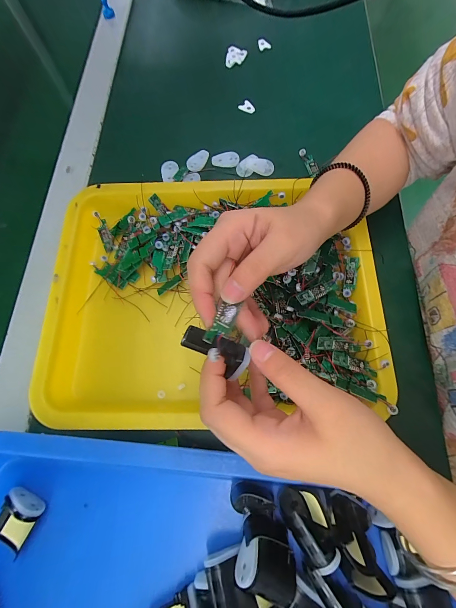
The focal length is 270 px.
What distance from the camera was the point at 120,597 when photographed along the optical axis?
23.2 cm

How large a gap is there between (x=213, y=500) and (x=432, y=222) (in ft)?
1.118

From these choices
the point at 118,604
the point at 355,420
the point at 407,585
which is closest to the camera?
the point at 355,420

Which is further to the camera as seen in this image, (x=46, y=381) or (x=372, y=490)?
(x=46, y=381)

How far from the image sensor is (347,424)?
0.454 feet

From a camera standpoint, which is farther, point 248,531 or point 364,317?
point 364,317

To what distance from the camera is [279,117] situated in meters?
0.401

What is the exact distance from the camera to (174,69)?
1.384 feet

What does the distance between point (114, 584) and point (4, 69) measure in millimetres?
1787

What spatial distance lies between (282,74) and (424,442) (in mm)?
533

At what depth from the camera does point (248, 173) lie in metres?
0.354

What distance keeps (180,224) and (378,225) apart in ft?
0.751

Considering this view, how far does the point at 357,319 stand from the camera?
0.877 ft

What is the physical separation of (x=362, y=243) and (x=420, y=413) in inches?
6.97

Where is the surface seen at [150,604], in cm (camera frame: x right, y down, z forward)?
(-6.5, 24.9, 22.7)

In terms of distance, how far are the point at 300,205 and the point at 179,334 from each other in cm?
17.1

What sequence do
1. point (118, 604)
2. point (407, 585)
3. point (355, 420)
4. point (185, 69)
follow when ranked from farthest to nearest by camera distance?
point (185, 69) > point (118, 604) > point (407, 585) > point (355, 420)

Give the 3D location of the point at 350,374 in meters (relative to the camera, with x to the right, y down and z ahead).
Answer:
(0.111, 0.063, 0.248)

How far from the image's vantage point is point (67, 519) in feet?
0.835

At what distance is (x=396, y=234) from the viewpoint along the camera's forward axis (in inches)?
12.59

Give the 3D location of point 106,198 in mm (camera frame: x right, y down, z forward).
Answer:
(-143, -125, 323)

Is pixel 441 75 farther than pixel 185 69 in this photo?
No

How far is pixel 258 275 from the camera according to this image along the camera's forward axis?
16.7cm
